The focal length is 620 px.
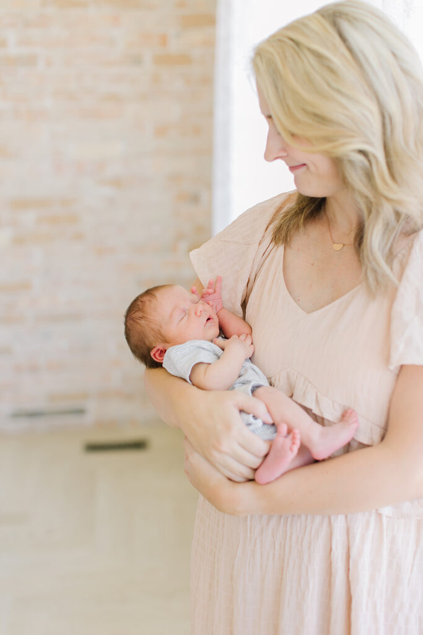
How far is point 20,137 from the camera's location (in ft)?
10.5

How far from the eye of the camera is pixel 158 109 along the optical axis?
3223 mm

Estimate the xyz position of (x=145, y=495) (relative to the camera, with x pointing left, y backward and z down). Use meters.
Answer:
(0.32, -3.01, 0.87)

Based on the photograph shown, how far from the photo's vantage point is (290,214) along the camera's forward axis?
4.35 feet

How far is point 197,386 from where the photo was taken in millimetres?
1251

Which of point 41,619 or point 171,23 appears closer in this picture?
point 41,619

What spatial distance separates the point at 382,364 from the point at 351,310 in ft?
0.38

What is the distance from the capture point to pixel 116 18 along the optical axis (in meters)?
3.12

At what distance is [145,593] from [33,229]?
6.37 ft

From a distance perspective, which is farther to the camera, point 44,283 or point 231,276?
point 44,283

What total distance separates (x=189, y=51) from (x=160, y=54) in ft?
0.49

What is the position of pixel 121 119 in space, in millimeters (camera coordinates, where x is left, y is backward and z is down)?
(469, -3223, -1034)

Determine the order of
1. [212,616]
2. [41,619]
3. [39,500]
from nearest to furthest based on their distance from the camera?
[212,616] < [41,619] < [39,500]

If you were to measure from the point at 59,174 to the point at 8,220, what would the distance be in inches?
14.8

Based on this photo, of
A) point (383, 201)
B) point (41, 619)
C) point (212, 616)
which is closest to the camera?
point (383, 201)

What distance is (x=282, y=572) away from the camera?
3.81ft

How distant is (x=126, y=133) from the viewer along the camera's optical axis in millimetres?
3240

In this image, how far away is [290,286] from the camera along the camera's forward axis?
49.1 inches

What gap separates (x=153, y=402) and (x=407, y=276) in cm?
63

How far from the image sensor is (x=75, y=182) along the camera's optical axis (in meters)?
3.29

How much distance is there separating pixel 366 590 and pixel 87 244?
262 centimetres

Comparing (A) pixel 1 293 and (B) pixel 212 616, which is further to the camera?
(A) pixel 1 293

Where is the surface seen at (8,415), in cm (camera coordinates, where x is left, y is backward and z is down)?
(117, -355, 56)
